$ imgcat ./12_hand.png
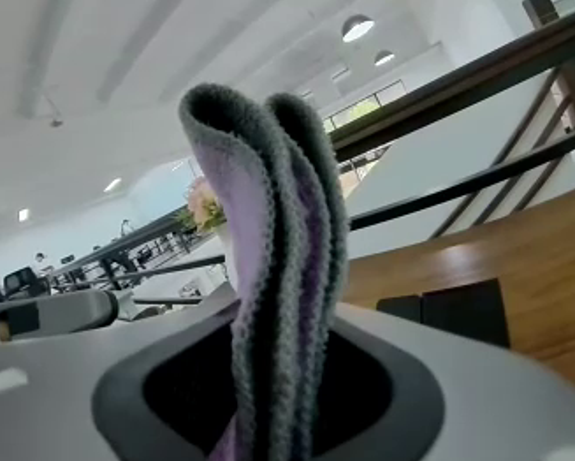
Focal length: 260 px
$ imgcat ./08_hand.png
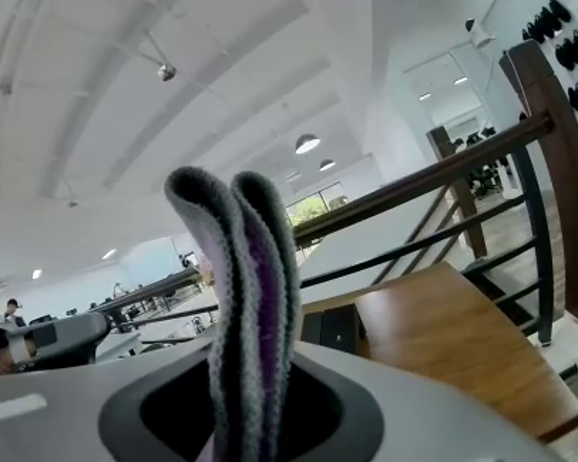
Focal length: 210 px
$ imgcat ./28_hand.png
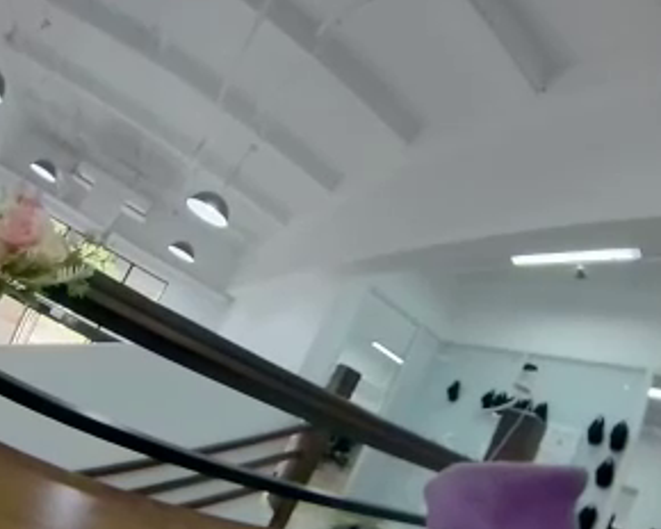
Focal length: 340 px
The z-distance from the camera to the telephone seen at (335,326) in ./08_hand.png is 0.49 m.
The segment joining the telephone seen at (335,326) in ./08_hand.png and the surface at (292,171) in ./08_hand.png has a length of 7.31 m.
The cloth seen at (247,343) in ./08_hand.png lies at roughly 0.07 m from the camera.
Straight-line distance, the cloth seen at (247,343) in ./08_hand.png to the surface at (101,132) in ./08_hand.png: 4.83 m.
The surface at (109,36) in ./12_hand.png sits 2.91 m from the camera.
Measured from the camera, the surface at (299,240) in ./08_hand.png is 0.96 m away.
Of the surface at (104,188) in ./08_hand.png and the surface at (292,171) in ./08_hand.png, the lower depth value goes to the surface at (104,188) in ./08_hand.png.
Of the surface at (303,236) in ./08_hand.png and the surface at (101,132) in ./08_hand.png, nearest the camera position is the surface at (303,236) in ./08_hand.png.
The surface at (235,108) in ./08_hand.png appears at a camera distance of 4.31 m.
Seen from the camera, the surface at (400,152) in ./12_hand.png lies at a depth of 1.96 m.
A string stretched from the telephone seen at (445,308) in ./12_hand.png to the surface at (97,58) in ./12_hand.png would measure 5.24 m.
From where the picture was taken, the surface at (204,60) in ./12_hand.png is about 4.56 m away.
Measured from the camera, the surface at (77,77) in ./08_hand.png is 1.78 m away.
